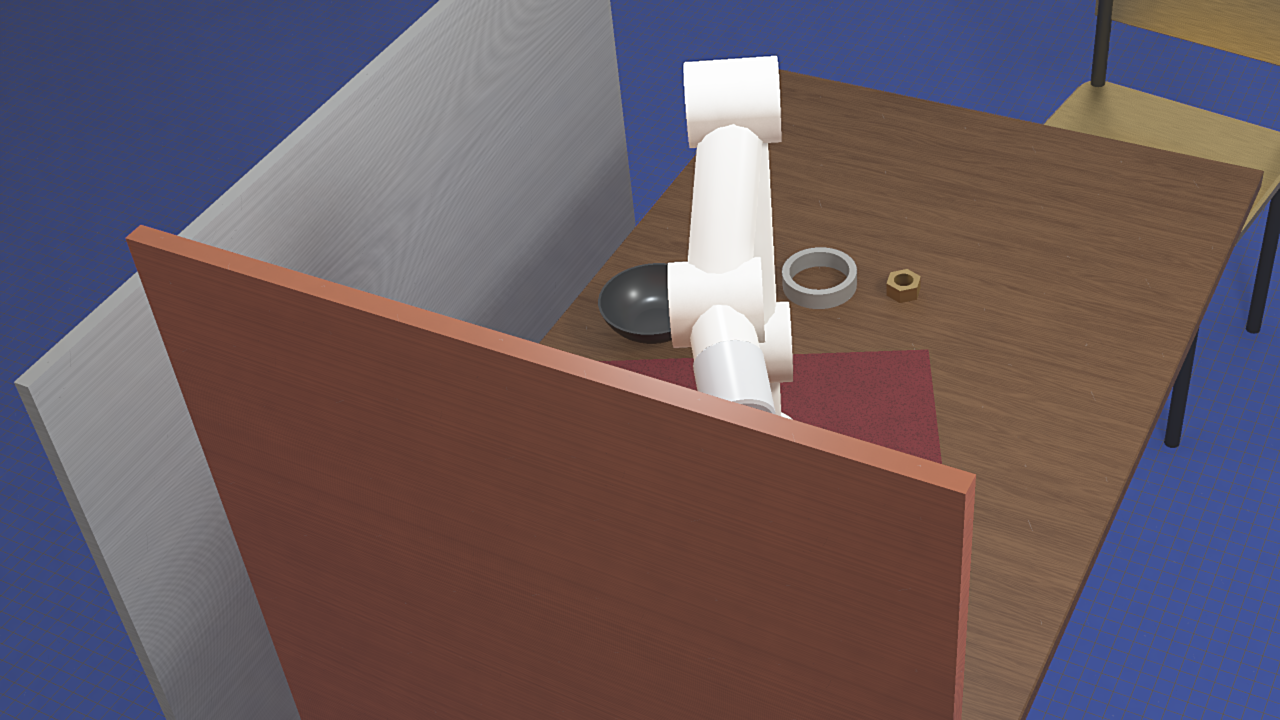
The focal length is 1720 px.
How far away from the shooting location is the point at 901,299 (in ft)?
7.062

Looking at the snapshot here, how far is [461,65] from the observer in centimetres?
234.2

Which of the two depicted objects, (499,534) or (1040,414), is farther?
(1040,414)

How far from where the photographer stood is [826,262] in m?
2.218

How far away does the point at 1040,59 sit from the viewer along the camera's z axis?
423.6cm

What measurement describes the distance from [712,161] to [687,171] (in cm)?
69.5

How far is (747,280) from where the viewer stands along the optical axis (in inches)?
66.97

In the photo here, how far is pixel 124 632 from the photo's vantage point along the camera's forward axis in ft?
10.233

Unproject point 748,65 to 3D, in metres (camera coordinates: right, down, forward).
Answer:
(0.108, -0.293, 1.713)

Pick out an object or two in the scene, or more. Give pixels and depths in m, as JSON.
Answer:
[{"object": "nut", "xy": [903, 286], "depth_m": 2.149}, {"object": "bowl", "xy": [638, 303], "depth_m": 2.189}]

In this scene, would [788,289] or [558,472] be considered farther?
[788,289]

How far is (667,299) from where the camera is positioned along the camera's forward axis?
2.190m

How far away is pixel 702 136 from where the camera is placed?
1.721 m

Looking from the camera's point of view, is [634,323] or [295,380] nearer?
[295,380]

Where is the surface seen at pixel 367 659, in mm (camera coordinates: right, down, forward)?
(-276, 304, 1744)

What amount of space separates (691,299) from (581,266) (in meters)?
1.133

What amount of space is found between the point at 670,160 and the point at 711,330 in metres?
2.413
